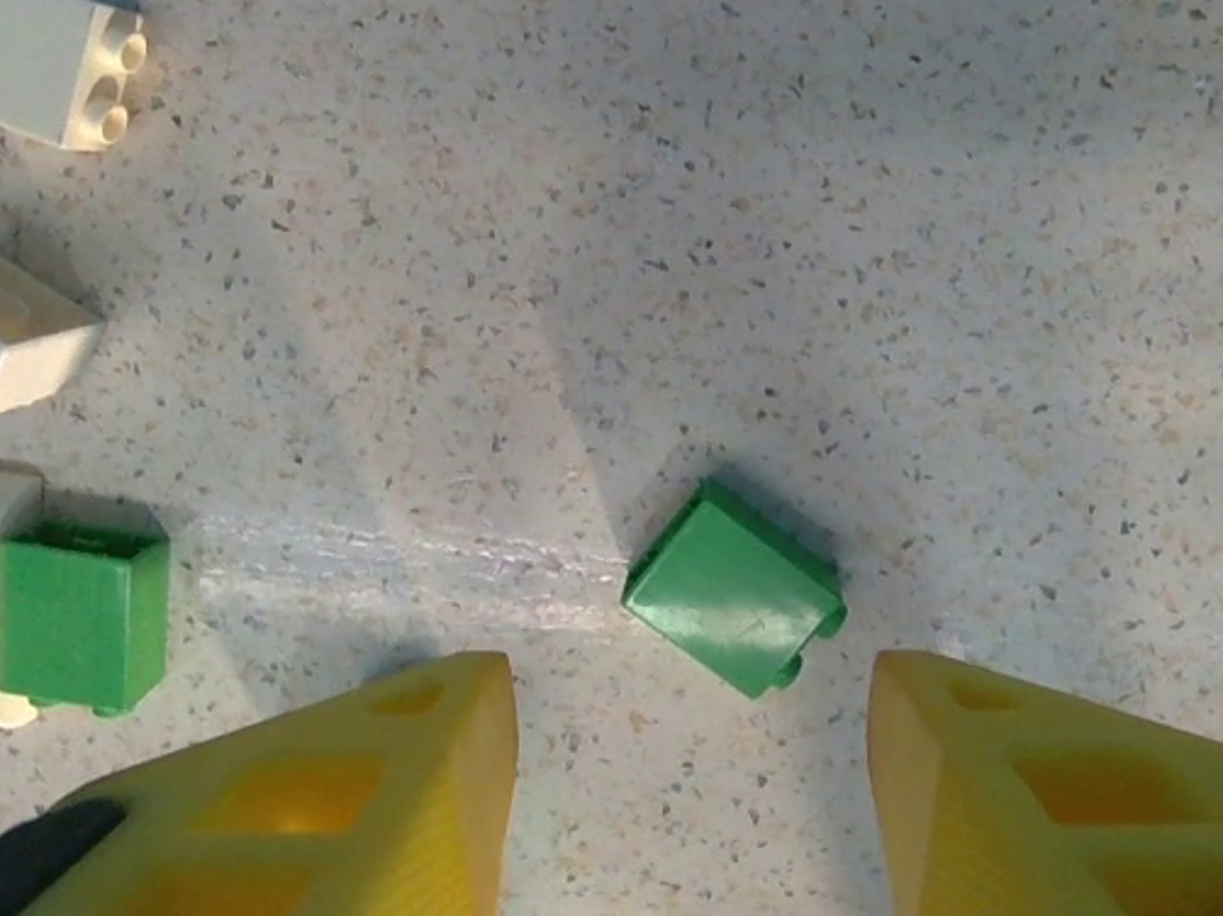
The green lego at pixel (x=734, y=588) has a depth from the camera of 20.8cm.
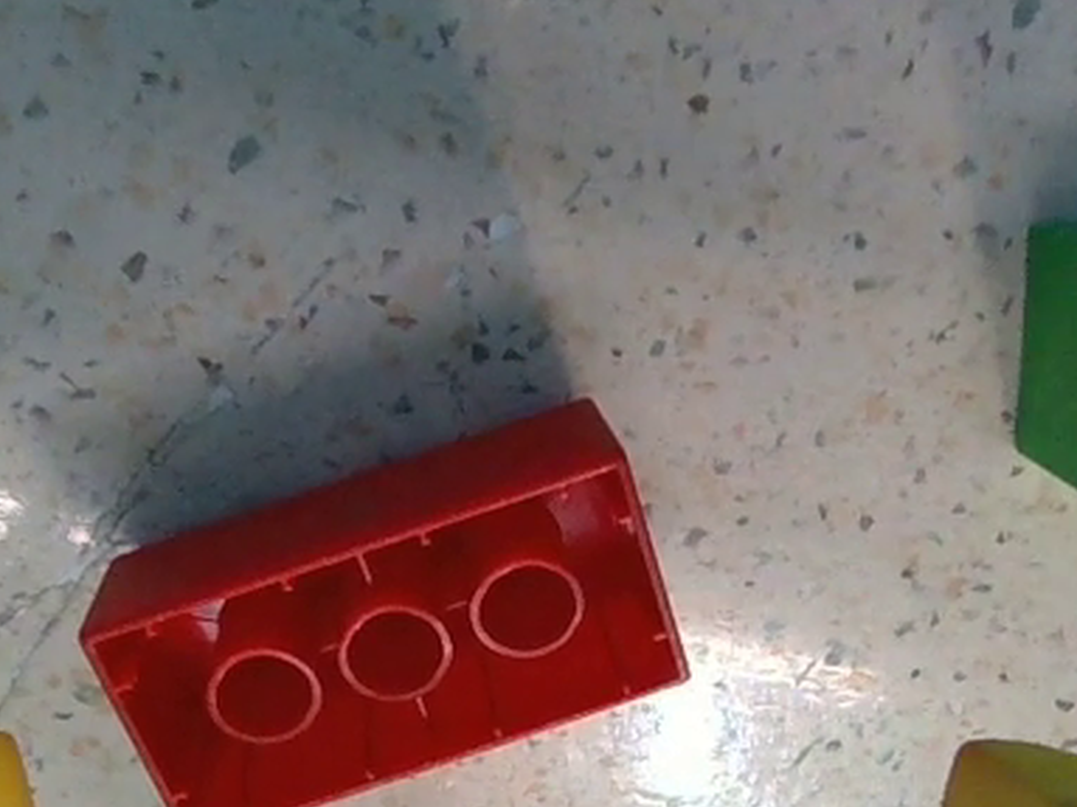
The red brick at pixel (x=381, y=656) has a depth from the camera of 12.8cm.
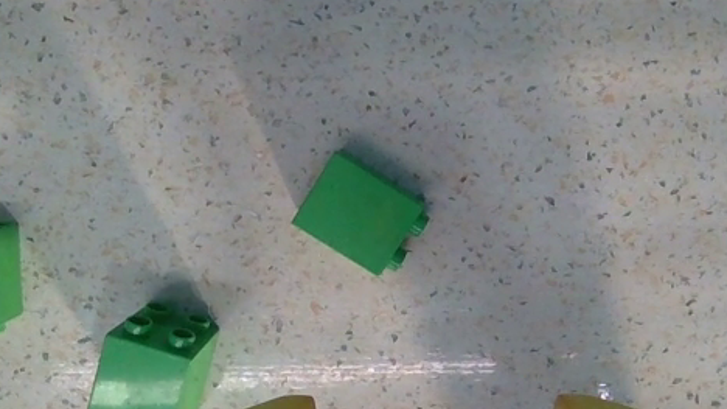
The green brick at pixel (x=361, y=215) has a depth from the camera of 22.3cm.
